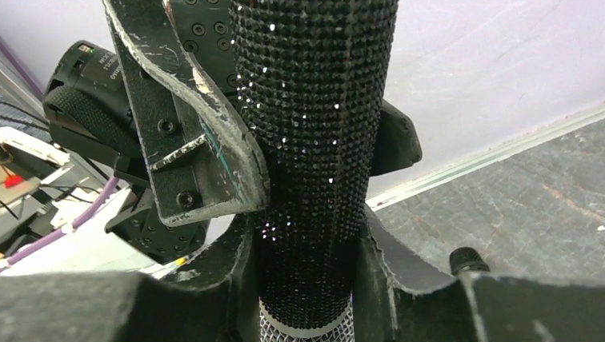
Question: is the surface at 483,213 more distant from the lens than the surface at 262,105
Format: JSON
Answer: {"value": true}

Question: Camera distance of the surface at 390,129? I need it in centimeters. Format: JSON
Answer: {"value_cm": 9.4}

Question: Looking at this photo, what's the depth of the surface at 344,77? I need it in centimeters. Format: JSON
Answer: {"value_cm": 7.4}

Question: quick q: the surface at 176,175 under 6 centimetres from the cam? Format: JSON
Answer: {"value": false}

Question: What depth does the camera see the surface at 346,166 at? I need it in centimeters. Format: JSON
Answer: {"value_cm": 8.7}

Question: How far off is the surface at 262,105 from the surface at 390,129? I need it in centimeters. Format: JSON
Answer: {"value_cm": 3.6}

